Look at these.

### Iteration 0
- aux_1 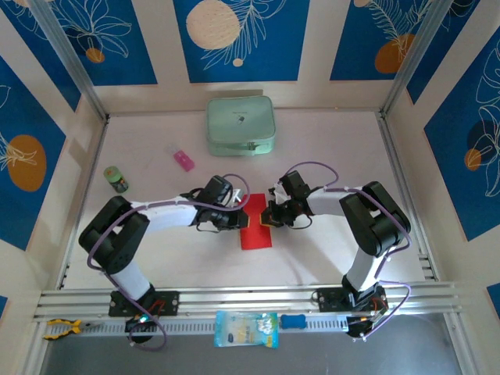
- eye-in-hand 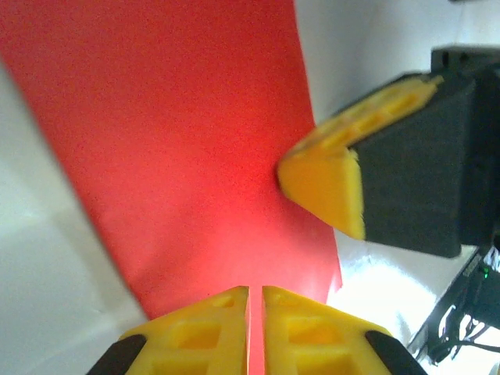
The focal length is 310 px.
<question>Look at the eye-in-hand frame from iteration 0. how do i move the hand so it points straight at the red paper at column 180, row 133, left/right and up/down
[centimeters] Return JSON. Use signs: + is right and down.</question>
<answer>{"right_cm": -2.5, "down_cm": -4.4}</answer>

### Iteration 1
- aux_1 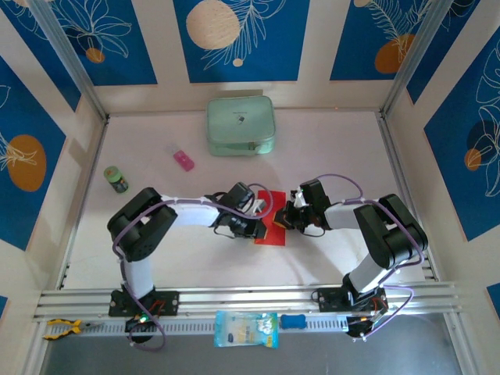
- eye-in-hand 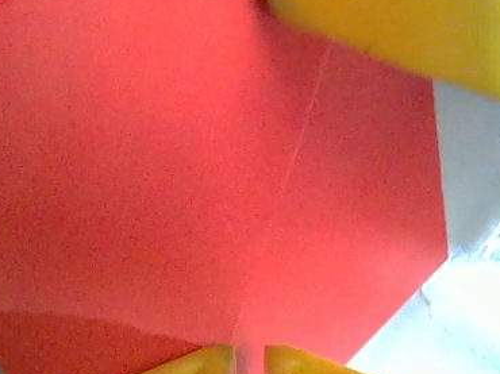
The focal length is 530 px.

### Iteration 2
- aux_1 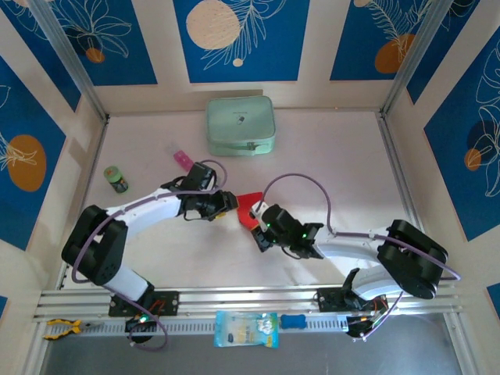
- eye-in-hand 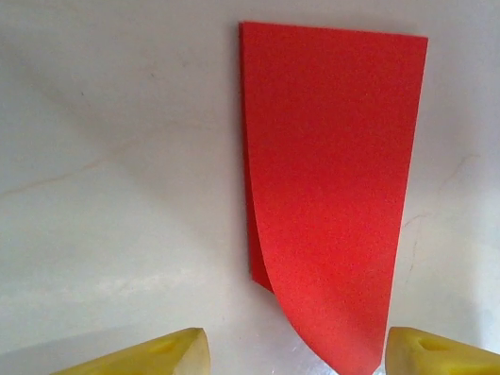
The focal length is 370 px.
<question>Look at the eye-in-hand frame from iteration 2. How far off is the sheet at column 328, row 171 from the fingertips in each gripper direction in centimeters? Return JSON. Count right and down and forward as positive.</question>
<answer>{"right_cm": 1.5, "down_cm": -1.4, "forward_cm": 8.9}</answer>
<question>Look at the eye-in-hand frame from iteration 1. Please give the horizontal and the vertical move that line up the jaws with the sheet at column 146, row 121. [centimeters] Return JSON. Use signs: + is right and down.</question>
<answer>{"right_cm": -1.4, "down_cm": -4.7}</answer>
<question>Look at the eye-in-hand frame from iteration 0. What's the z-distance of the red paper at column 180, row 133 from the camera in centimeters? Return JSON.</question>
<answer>{"result_cm": 10.0}</answer>
